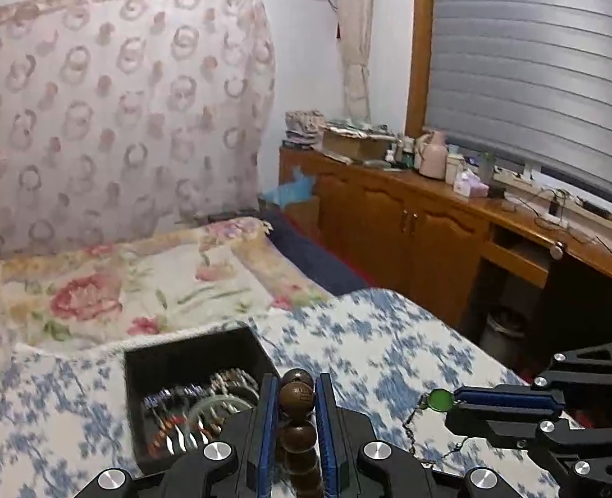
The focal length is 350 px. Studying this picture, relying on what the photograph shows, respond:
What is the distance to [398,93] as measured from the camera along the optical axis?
1.962m

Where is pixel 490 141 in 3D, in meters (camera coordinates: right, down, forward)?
(0.980, -0.604, 1.606)

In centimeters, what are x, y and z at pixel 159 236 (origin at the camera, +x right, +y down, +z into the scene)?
(-61.2, -6.4, 136.3)

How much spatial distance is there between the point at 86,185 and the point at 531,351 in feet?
7.159

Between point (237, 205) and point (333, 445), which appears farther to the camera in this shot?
point (237, 205)

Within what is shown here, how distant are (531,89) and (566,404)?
1.798 meters

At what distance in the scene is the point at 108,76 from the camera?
153.7cm

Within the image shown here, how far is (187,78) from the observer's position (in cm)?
180.6

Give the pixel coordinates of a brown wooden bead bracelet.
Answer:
(300, 438)

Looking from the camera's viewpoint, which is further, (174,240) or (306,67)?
(306,67)

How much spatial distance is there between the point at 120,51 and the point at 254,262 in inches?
58.84

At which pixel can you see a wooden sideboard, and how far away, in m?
(438,230), 1.441 m

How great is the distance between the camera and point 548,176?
1.377 m

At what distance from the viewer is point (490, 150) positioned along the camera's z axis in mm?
1621

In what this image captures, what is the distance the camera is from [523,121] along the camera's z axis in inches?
55.90

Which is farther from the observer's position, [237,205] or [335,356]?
[237,205]

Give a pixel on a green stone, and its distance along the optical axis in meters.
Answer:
[438,400], 0.150 meters

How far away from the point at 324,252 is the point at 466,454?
3.502ft

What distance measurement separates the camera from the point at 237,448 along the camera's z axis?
78mm

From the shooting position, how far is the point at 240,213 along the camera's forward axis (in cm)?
231.4

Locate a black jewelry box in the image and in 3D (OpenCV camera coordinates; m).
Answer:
(191,365), at (-0.114, 0.113, 0.314)
